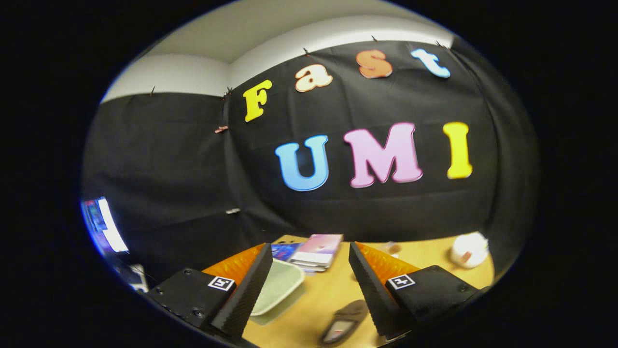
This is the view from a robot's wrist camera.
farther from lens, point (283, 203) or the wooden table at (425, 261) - Point (283, 203).
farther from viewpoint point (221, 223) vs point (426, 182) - Point (221, 223).
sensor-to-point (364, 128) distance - 725 millimetres.
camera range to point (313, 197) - 928 millimetres.
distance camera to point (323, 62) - 718 millimetres.
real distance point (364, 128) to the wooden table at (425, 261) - 759 millimetres.
